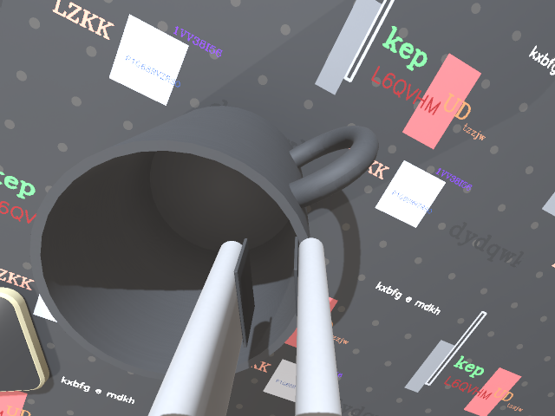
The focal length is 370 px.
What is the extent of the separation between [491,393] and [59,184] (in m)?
0.310

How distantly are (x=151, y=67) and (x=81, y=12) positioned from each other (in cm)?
3.8

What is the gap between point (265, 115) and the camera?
0.651ft

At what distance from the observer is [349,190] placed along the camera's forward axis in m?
0.212

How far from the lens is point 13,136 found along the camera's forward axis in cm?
20.8

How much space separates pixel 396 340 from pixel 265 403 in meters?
0.107

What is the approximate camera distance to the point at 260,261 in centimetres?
20.1

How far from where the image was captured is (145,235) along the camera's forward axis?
0.193 metres

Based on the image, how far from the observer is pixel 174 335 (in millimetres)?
153

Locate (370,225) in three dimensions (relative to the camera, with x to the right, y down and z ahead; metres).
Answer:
(0.057, 0.011, 0.219)

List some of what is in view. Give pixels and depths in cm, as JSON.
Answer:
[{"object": "mug", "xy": [172, 227], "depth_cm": 21.9}]

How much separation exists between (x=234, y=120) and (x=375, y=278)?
13.7cm

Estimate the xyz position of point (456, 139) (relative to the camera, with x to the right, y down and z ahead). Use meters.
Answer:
(0.101, -0.038, 0.199)

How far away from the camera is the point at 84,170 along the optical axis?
10.9 cm

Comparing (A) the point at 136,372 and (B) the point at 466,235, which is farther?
(B) the point at 466,235

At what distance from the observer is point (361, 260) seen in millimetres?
228

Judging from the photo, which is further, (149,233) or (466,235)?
(466,235)

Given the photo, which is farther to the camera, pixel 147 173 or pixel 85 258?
pixel 147 173
